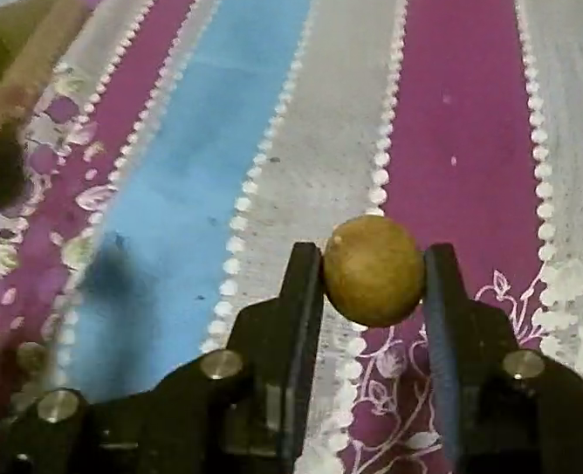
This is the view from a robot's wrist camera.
**Question:** What's the difference between how far the spot at pixel (179, 51) is and how far the spot at pixel (291, 85) is from the camera?
**Answer:** Approximately 4.6cm.

**Question:** What's the difference between how far the spot at pixel (38, 125) is and how far the spot at pixel (505, 252) is from the camera?
**Answer:** Approximately 10.9cm.

**Question:** What's the difference between how far the spot at pixel (308, 154) is and how far the spot at pixel (499, 317) is from the camera?
**Answer:** Approximately 14.0cm.

**Question:** Depth to the spot at pixel (273, 264), please.
**Answer:** Approximately 21.0cm.

